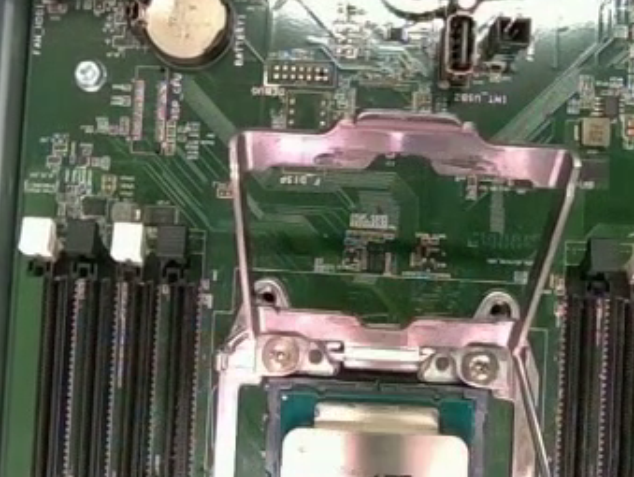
Estimate the distance from the camera to the cpu cover at column 397, row 139.
A: 6.9 inches
B: 13.9 inches
C: 3.5 inches
D: 1.7 inches
Answer: A: 6.9 inches
The cpu cover at column 397, row 139 is how far from the spot at pixel column 528, row 373?
A: 4.0 inches
B: 2.5 inches
Answer: B: 2.5 inches
What's the camera's distance to the spot at pixel column 518, row 176?
A: 7.0 inches
B: 12.2 inches
Answer: A: 7.0 inches
distance camera the spot at pixel column 423, row 464
A: 6.7 inches
B: 10.4 inches
Answer: A: 6.7 inches
